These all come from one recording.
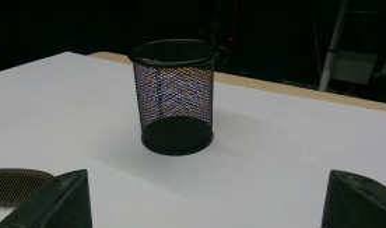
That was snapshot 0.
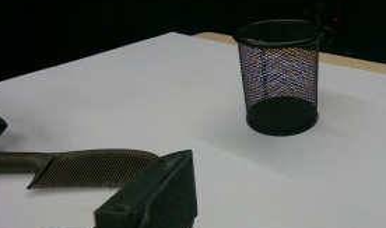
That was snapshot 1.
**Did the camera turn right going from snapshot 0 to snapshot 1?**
No.

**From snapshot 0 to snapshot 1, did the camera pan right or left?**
Left.

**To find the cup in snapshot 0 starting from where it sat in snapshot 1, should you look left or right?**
Left.

